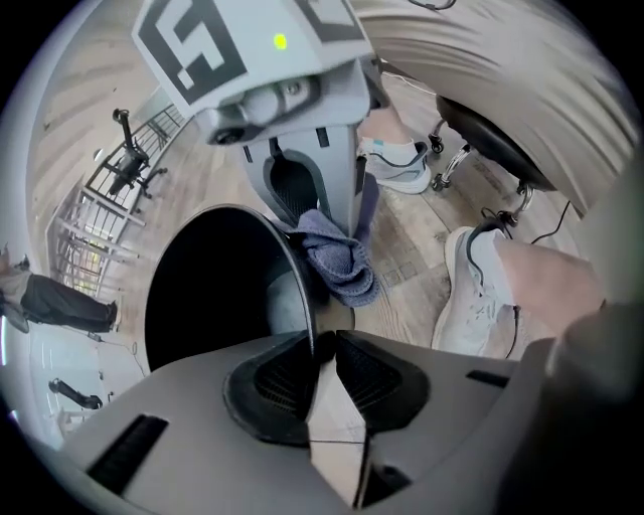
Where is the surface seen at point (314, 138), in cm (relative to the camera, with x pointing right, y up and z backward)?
(-0.5, 6.8, -7.3)

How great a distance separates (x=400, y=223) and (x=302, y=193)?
27.4 centimetres

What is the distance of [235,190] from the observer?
1.745 feet

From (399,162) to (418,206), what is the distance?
0.116m

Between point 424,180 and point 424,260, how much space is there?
0.196 metres

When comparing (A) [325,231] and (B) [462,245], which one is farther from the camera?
(B) [462,245]

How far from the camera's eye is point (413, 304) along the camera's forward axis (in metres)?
0.270

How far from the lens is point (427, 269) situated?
0.282 metres

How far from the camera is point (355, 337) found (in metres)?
0.089

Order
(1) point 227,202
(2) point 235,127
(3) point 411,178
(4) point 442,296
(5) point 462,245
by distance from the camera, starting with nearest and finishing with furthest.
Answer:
(2) point 235,127 → (5) point 462,245 → (4) point 442,296 → (3) point 411,178 → (1) point 227,202

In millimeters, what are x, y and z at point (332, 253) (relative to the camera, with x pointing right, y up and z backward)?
(7, 3, -114)

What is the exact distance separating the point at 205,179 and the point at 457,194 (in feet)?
3.620

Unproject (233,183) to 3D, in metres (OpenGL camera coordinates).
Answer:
(-0.379, 0.318, -0.555)

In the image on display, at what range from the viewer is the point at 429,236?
299mm

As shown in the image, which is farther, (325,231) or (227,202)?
(227,202)

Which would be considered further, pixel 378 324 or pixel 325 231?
pixel 378 324

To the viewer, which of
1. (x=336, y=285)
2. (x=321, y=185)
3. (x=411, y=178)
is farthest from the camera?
(x=411, y=178)

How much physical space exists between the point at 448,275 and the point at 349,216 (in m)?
0.296

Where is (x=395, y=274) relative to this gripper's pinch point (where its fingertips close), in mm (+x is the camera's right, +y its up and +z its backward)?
(144, 20, -188)

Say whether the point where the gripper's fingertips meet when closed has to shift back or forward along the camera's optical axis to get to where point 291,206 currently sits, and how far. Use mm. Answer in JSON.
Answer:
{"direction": "forward", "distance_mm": 28}

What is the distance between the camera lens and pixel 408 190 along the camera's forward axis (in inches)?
13.07

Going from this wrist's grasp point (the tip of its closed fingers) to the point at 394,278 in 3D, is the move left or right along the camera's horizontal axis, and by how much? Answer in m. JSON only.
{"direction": "right", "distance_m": 0.141}

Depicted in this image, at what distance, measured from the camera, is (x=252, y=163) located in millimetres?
105

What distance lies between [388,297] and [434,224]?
0.201 meters

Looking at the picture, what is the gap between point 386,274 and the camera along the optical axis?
30.3cm

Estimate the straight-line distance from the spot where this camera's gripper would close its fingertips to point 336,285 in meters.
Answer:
0.033

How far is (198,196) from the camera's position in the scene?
62.7 cm
